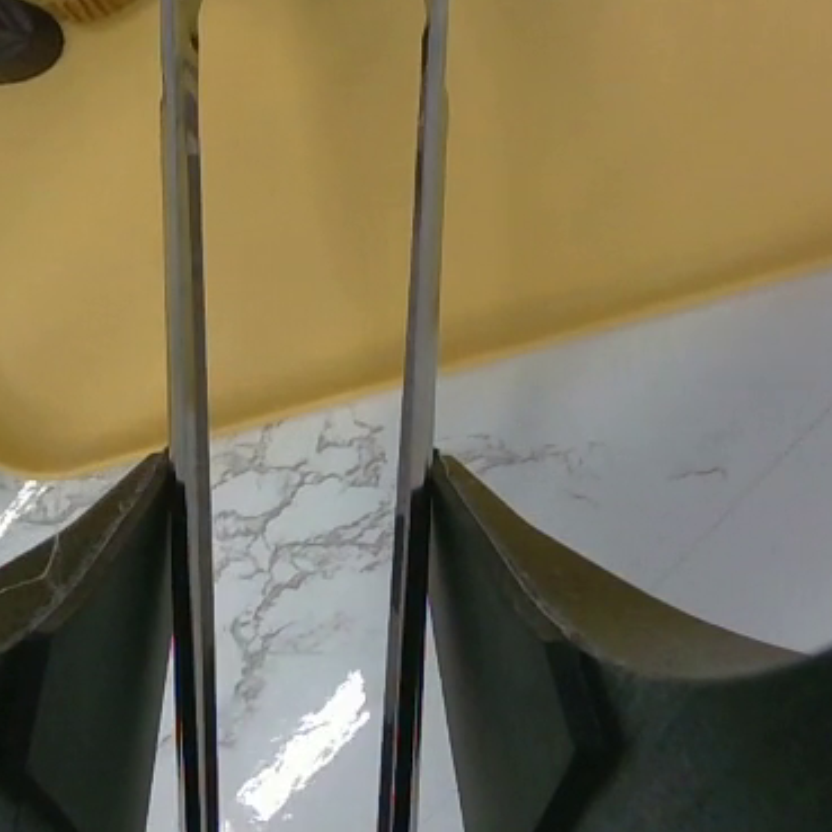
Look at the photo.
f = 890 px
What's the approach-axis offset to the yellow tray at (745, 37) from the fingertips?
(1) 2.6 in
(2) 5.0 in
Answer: (2) 5.0 in
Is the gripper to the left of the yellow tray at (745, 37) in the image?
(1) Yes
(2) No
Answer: (1) Yes
